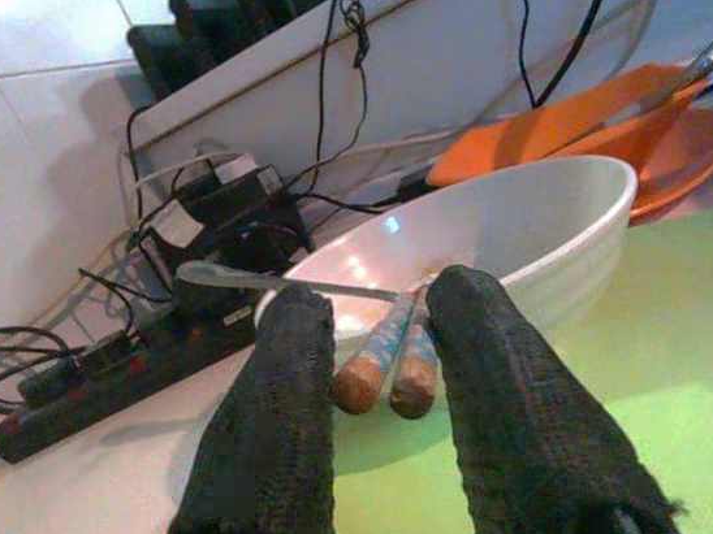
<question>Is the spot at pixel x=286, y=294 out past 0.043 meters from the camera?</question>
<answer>yes</answer>
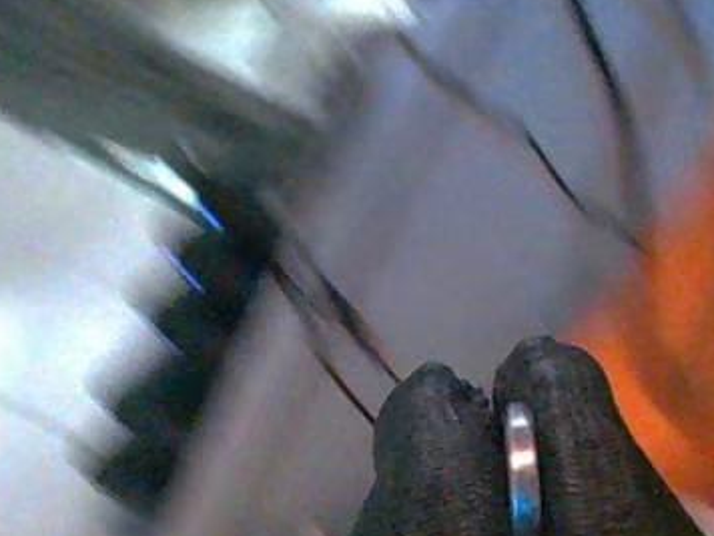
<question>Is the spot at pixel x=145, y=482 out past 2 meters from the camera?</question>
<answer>no</answer>
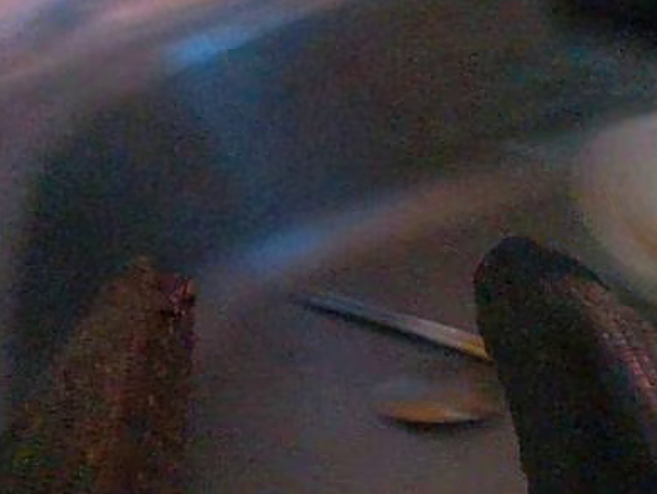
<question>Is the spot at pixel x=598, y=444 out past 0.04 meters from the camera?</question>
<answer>yes</answer>
